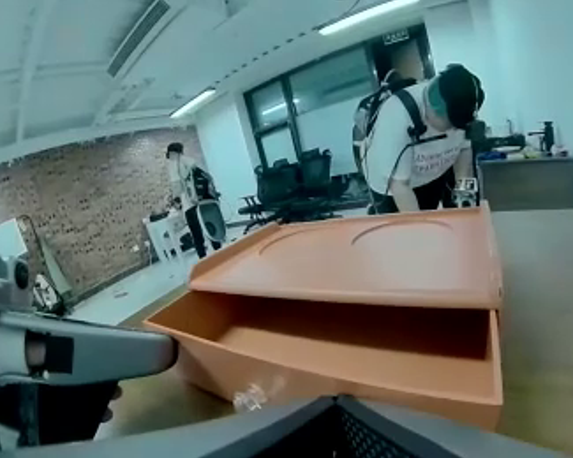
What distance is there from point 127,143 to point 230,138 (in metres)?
1.95

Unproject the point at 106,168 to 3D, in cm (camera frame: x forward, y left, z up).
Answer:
(458.1, 325.7, 115.8)

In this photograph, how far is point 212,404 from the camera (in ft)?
0.60

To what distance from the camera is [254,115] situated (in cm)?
515.5

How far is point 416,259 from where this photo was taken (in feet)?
0.53

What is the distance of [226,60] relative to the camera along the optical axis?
4046 millimetres

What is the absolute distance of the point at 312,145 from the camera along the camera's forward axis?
15.357ft

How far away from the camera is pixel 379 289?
139 millimetres

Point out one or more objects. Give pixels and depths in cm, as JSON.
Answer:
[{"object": "drawer", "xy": [376, 365], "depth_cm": 15.4}]

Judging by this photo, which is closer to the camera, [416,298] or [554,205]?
[416,298]

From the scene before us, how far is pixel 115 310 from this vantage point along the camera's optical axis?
3.09 metres

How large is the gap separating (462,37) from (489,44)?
448mm

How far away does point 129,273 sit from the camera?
467.8 centimetres

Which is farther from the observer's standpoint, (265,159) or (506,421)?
(265,159)

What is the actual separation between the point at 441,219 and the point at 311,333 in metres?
0.16

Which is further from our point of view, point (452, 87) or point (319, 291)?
point (452, 87)

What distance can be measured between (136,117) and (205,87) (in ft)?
4.47

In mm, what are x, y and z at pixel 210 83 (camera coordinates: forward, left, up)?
(4848, 1462, 2714)
